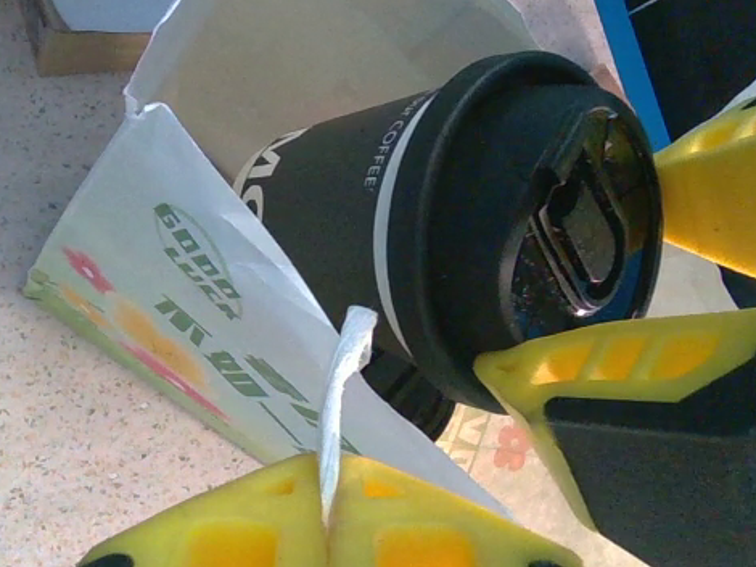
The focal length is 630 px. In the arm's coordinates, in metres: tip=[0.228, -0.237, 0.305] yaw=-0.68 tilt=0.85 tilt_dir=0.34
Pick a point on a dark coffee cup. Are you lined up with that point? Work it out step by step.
Dark coffee cup: pixel (328, 205)
Spot straight below the gripper: (55, 425)
Error right in the picture ≈ 0.026 m
Error up in the picture ≈ 0.061 m
Picture right, in the arm's axes = (cos(yaw), sin(yaw)) = (cos(-0.68), sin(-0.68)) = (0.778, -0.629)
Picture up, in the arm's axes = (-sin(yaw), cos(yaw)) = (0.629, 0.778)
Move = error right × picture right + error up × picture up = 0.026 × (0.778, -0.629) + 0.061 × (0.629, 0.778) = (0.059, 0.031) m
New position = tip + move = (0.228, -0.237) + (0.059, 0.031) = (0.287, -0.206) m
Length of the move = √(0.059² + 0.031²) = 0.067 m
Lined up (within 0.02 m)? 0.067 ≥ 0.02, so no
